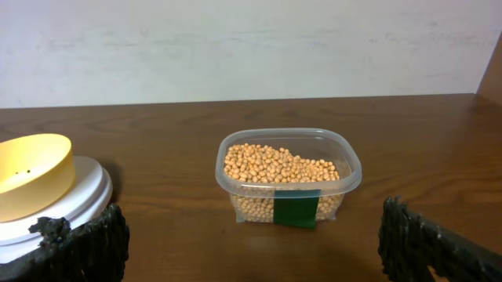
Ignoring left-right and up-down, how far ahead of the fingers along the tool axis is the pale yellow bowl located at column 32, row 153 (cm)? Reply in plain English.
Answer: The forward distance from the fingertips along the gripper's pointing direction to the pale yellow bowl located at column 32, row 153 is 20.8 cm.
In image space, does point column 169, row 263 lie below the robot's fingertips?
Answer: Yes.
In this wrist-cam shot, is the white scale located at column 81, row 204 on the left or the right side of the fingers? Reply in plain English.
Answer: The white scale located at column 81, row 204 is positioned to the gripper's left.
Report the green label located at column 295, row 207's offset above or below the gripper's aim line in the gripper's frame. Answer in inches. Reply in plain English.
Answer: The up/down move of the end effector in its own frame that lines it up with the green label located at column 295, row 207 is 4.1 in down.
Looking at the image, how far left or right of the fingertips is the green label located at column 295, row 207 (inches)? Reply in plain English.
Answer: The arm's lateral step to align the jaws with the green label located at column 295, row 207 is 1.9 in to the right.
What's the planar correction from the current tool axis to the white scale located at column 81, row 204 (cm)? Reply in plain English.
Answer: The in-plane displacement from the gripper axis to the white scale located at column 81, row 204 amounts to 18.9 cm to the left and 11.3 cm down.
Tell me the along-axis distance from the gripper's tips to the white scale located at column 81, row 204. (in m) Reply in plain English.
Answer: The gripper's remaining advance to be level with the white scale located at column 81, row 204 is 0.154 m.
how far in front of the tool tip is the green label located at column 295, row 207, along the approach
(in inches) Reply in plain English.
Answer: Measured along the approach axis, the fingertips are short of the green label located at column 295, row 207 by 5.5 in.
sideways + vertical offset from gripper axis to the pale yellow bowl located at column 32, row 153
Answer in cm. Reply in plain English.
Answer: Aligning the claw with the pale yellow bowl located at column 32, row 153 in the gripper frame takes 27.4 cm to the left and 7.7 cm down.
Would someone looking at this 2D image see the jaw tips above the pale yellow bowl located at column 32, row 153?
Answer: No.
